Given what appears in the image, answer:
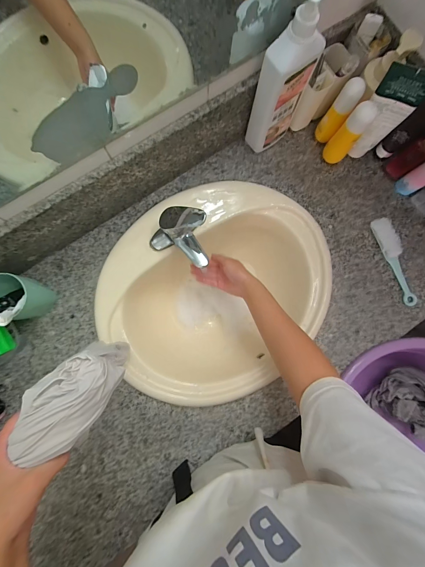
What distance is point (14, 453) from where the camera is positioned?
264mm

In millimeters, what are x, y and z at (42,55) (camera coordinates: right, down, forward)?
(-415, -557, 632)

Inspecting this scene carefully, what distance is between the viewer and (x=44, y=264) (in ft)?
1.875

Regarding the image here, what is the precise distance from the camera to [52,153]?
36.4 centimetres

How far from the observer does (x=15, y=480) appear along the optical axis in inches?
10.12

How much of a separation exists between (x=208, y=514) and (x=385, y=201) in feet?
2.299

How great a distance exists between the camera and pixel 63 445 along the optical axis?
0.275 meters

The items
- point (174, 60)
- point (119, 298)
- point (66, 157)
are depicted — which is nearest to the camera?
point (66, 157)

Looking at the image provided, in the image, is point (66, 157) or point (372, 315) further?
point (372, 315)

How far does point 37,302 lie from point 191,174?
1.399ft

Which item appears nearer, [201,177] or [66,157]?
[66,157]

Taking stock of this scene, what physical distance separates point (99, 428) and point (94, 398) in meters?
0.333

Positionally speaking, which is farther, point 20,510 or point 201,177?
point 201,177

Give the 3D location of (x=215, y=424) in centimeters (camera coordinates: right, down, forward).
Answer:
(0.6, 29.7, 54.6)

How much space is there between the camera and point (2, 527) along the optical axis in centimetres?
24.2

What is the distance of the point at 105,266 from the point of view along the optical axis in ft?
1.870

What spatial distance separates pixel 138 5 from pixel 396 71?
59.2 cm

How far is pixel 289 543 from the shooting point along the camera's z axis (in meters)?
0.215

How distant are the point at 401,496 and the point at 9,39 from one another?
1.039 m

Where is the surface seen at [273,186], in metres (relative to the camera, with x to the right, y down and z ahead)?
(0.146, -0.230, 0.616)

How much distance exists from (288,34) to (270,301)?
0.425 metres

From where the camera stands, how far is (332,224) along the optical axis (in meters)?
0.604

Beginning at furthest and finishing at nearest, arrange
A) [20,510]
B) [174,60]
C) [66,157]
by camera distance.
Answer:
1. [174,60]
2. [66,157]
3. [20,510]
